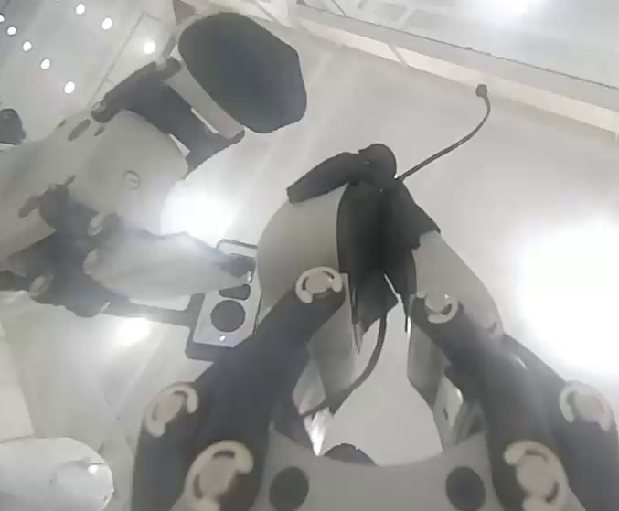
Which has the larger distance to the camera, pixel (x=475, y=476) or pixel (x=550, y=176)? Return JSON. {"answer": "pixel (x=550, y=176)"}
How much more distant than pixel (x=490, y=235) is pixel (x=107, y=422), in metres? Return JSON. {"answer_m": 2.12}
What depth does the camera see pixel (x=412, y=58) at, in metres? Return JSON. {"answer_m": 4.06}
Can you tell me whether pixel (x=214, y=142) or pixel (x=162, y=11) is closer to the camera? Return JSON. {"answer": "pixel (x=214, y=142)"}
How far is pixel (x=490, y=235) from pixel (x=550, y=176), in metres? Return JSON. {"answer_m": 0.85}
